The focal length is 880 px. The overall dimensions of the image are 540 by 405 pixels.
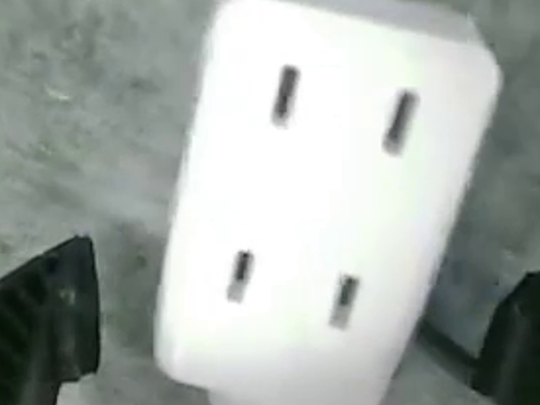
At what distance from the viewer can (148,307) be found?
0.437 feet

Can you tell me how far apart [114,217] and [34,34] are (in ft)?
0.095

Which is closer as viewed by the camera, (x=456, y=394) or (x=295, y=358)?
(x=295, y=358)

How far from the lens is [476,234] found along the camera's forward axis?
0.120 metres

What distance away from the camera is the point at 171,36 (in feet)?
0.353

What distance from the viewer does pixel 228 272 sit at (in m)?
0.107

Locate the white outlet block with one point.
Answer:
(328, 195)

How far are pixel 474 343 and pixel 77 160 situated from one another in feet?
0.200

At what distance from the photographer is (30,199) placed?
0.405ft

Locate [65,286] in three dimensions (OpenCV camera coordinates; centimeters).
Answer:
(-2.7, 1.1, 11.5)

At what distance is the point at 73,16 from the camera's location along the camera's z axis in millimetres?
107

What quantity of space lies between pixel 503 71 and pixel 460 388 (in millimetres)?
51

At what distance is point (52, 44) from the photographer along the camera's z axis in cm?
11.0

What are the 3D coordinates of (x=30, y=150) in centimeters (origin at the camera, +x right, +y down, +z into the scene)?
(-3.3, -0.7, 11.9)

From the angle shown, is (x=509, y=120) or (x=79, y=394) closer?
(x=509, y=120)

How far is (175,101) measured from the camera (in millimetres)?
113

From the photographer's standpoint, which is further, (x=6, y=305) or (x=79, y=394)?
(x=79, y=394)
